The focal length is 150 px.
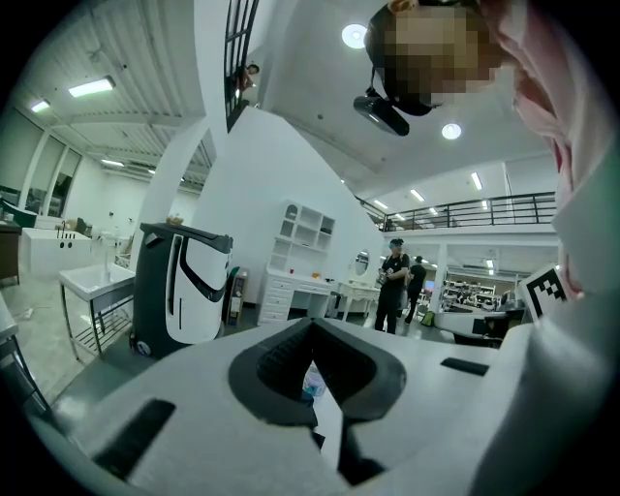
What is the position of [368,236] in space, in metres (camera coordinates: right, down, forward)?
(1.340, -0.225, 3.153)

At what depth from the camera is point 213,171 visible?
6.430 ft

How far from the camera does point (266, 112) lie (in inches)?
87.18

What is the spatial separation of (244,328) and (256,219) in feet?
5.21

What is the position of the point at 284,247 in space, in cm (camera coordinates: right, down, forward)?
(-39.3, 1.1, 229.2)

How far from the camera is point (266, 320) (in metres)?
1.81

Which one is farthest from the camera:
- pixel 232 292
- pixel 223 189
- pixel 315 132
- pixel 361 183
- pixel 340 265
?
pixel 361 183

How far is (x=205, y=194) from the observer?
1.94 meters

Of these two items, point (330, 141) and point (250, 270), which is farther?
point (330, 141)

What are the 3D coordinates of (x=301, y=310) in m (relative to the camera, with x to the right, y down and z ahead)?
(-0.139, 1.206, 2.629)

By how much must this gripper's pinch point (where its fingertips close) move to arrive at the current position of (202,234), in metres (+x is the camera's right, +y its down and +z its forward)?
(-0.752, -0.137, 0.784)

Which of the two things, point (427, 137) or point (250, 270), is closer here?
point (250, 270)

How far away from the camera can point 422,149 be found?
4021mm

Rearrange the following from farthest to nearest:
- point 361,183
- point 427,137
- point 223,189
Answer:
point 361,183 → point 427,137 → point 223,189

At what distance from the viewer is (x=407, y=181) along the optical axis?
558.2 centimetres

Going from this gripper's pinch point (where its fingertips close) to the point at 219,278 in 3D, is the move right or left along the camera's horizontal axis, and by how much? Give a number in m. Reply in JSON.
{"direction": "left", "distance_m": 0.684}

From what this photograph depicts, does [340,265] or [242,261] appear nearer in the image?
[242,261]

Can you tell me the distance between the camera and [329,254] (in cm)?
273.5

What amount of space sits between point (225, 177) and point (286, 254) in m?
1.59

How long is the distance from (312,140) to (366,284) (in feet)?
19.65

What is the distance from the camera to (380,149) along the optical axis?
4940 millimetres

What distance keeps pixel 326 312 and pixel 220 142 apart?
132.95 inches

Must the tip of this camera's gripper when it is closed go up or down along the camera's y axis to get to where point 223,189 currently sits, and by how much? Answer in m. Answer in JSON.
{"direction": "up", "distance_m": 0.961}

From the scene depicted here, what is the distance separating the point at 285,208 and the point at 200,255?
154.1cm

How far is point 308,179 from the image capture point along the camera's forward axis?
2.56 meters

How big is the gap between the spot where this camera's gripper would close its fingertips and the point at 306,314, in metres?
2.82

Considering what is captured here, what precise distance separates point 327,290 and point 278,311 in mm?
792
